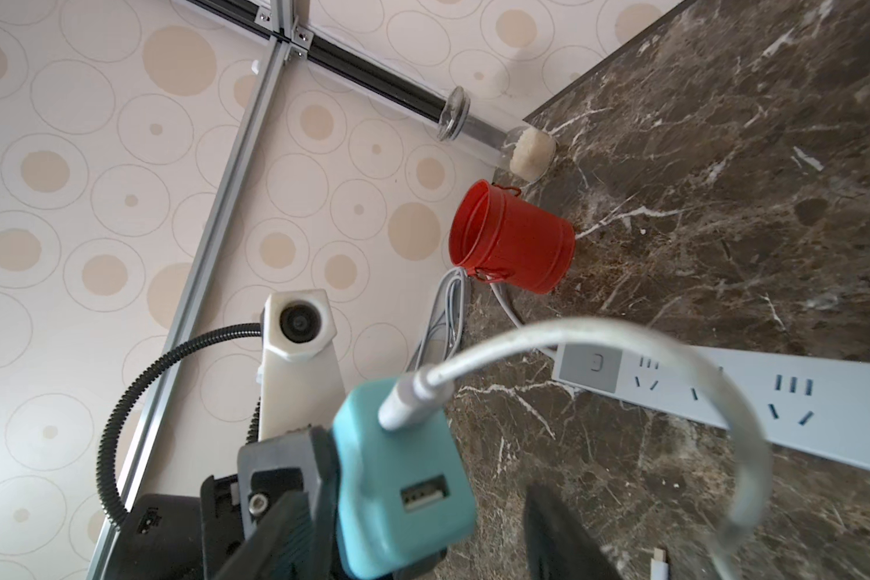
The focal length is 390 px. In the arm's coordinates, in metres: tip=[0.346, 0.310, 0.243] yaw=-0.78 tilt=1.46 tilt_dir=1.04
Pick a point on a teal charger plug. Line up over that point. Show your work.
Teal charger plug: pixel (405, 494)
Going straight down, the gripper lands at: (419, 508)
Offset right in the picture ≈ 0.002 m
Offset up in the picture ≈ 0.002 m
Picture right, in the arm's axes = (cos(yaw), sin(yaw)) = (cos(-0.78), sin(-0.78)) = (0.711, -0.703)
Picture up, in the arm's axes = (-sin(yaw), cos(yaw)) = (0.703, 0.711)
Move = offset right * picture right + offset up * picture up = 0.002 * (0.711, -0.703) + 0.002 * (0.703, 0.711) = (0.003, 0.000) m
Goal = tip + move = (0.346, 0.310) + (0.003, 0.000) = (0.349, 0.310) m
Distance to move = sqrt(0.003^2 + 0.000^2) = 0.003 m
Lined up before the move (within 0.02 m)? 0.003 < 0.02, so yes
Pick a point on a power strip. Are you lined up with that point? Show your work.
Power strip: pixel (843, 395)
Going straight down, the gripper lands at: (419, 508)
Offset right in the picture ≈ 0.032 m
Offset up in the picture ≈ 0.067 m
Picture right, in the arm's axes = (cos(yaw), sin(yaw)) = (cos(-0.78), sin(-0.78)) = (0.711, -0.703)
Picture up, in the arm's axes = (-sin(yaw), cos(yaw)) = (0.703, 0.711)
Move = offset right * picture right + offset up * picture up = 0.032 * (0.711, -0.703) + 0.067 * (0.703, 0.711) = (0.070, 0.025) m
Goal = tip + move = (0.346, 0.310) + (0.070, 0.025) = (0.416, 0.335) m
Distance to move = sqrt(0.070^2 + 0.025^2) = 0.074 m
Lined up (within 0.02 m)? 0.074 >= 0.02, so no
